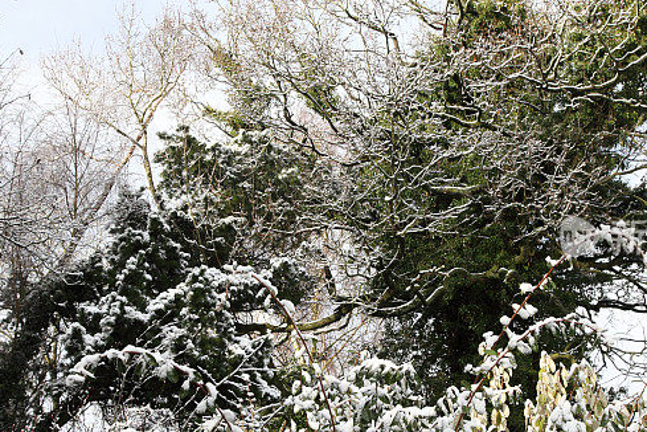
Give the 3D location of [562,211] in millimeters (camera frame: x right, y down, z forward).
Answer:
(2800, -52, 7745)

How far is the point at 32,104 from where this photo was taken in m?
11.7

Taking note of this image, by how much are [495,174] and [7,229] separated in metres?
5.65

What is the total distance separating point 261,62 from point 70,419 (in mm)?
5264

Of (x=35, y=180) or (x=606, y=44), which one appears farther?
(x=35, y=180)

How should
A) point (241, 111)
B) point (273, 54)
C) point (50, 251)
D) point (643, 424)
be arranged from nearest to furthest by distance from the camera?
point (643, 424)
point (50, 251)
point (273, 54)
point (241, 111)

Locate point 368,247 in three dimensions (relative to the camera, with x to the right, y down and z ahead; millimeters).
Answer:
(587, 408, 8632)

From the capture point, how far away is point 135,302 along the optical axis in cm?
864

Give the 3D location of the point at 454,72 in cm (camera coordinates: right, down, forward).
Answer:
(159, -174, 811)

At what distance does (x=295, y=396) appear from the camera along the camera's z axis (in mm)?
2999

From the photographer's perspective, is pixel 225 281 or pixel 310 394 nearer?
pixel 310 394

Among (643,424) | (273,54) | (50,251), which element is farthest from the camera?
(273,54)

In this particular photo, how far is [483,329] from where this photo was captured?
8.22 metres

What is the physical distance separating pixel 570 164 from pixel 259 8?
512cm

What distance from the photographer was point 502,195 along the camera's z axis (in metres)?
8.35

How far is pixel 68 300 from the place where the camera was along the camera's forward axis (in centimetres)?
900

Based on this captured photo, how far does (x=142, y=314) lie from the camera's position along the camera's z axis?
8381 millimetres

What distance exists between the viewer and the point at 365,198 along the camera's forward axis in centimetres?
869

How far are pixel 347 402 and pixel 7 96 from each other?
21.8 feet

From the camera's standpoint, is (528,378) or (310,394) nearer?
(310,394)

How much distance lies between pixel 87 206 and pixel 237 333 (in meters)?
4.37

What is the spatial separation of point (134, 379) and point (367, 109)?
14.9ft

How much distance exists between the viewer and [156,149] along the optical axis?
1034 centimetres
